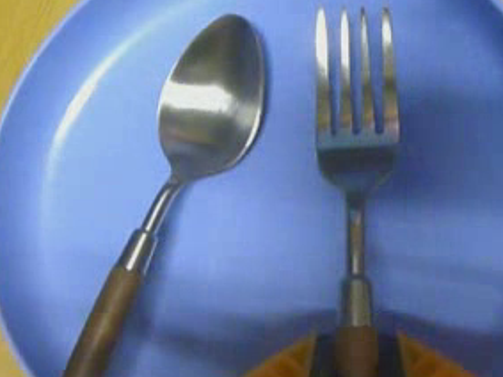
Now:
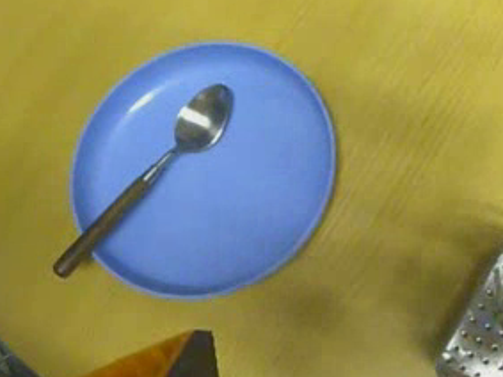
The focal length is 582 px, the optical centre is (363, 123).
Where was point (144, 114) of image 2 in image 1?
[93, 123]
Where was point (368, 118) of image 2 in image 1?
out of view
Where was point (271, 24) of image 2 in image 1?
out of view
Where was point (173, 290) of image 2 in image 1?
out of view
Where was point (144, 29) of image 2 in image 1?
out of view
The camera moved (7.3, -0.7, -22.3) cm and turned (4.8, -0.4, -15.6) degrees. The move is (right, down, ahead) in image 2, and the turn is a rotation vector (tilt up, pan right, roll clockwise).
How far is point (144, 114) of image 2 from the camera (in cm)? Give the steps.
In image 1: (93, 123)
Lens distortion: too large to triangulate
Estimated depth ≈ 42.1 cm
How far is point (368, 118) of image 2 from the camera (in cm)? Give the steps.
In image 1: out of view, so can't triangulate
Estimated depth ≈ 40.8 cm
